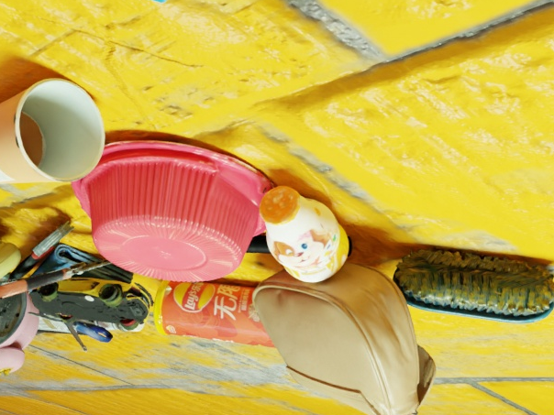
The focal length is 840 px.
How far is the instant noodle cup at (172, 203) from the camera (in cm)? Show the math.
Edges: (72, 185), (272, 185)
True span ≈ 18.1 cm
Apparent span = 272 − 72 = 200 px
Distance = focal length × true span / apparent span = 840 × 18.1 / 200 = 76.0 cm
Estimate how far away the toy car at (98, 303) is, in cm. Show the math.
Edges: (29, 294), (149, 308)
True span ≈ 14.5 cm
Apparent span = √((149 − 29)² + (308 − 294)²) = 121 px
Distance = focal length × true span / apparent span = 840 × 14.5 / 121 = 100.7 cm
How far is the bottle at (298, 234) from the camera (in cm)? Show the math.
Edges: (265, 193), (337, 271)
True span ≈ 9.2 cm
Apparent span = √((337 − 265)² + (271 − 193)²) = 106 px
Distance = focal length × true span / apparent span = 840 × 9.2 / 106 = 72.9 cm
